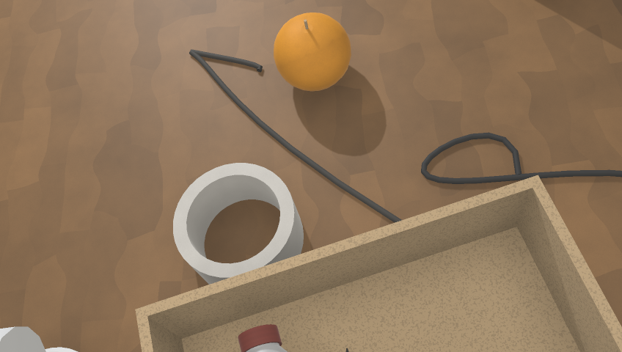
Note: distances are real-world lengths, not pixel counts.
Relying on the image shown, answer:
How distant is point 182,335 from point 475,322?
22.8 centimetres

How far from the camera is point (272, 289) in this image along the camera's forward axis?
0.452 metres

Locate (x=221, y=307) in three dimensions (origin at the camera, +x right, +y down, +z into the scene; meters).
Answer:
(-0.066, 0.098, 0.455)

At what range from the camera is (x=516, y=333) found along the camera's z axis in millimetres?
455

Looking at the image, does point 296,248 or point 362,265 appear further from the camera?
point 296,248

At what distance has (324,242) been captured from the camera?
0.513 metres

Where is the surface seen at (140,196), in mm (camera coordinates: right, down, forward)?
(-156, 19, 559)

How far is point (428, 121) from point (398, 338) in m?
0.198

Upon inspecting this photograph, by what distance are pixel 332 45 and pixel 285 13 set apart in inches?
4.84

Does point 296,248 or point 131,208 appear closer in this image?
point 296,248

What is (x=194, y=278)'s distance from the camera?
0.515 m

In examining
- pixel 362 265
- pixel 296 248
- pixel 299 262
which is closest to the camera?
pixel 299 262

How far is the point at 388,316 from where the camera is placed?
474mm

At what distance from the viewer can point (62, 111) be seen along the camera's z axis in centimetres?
61.8

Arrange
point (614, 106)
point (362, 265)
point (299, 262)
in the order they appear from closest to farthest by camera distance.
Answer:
point (299, 262)
point (362, 265)
point (614, 106)

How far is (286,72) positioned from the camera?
1.800 feet

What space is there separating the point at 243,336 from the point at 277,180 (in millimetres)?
126

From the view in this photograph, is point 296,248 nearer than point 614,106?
Yes

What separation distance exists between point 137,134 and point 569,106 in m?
0.400

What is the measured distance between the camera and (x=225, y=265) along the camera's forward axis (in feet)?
1.522

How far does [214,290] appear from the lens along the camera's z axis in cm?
42.8

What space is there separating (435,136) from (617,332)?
0.742ft

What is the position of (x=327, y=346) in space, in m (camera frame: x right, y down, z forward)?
(0.013, 0.131, 0.470)
